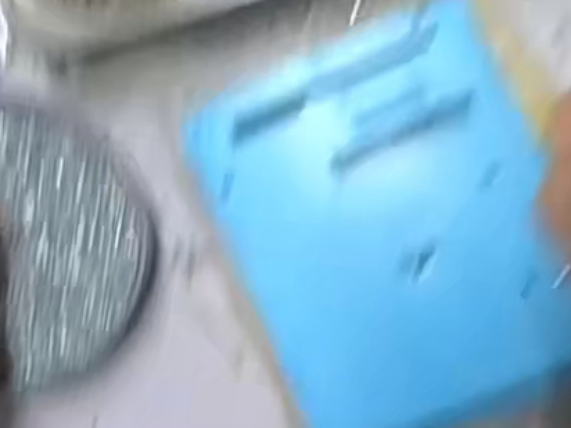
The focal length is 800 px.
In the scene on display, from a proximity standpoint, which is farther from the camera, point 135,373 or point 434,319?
point 135,373

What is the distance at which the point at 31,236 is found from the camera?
39.6 centimetres

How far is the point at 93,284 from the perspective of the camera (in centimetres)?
39.2

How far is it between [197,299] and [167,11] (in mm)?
136

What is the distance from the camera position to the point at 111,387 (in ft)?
1.290

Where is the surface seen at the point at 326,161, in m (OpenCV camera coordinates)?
(0.016, -0.021, 0.314)

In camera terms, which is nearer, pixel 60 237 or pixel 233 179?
pixel 233 179

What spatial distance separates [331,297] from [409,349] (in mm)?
37

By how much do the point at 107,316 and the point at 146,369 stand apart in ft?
0.104

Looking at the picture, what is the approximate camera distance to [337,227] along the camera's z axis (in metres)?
0.316

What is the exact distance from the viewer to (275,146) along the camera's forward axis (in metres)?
0.319

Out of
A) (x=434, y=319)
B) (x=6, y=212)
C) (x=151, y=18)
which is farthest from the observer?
(x=6, y=212)

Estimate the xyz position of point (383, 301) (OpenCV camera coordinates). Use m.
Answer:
(0.039, 0.035, 0.315)

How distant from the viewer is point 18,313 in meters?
0.392

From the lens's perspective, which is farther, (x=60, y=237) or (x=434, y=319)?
(x=60, y=237)

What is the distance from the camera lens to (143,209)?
39.2 cm

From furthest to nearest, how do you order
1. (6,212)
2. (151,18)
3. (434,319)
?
1. (6,212)
2. (151,18)
3. (434,319)

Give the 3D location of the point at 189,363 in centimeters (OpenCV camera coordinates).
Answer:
(-4.7, 7.3, 39.3)

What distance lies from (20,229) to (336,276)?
168 millimetres

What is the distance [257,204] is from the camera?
323mm

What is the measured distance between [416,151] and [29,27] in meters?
0.178

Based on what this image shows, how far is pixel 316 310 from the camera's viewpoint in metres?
0.322
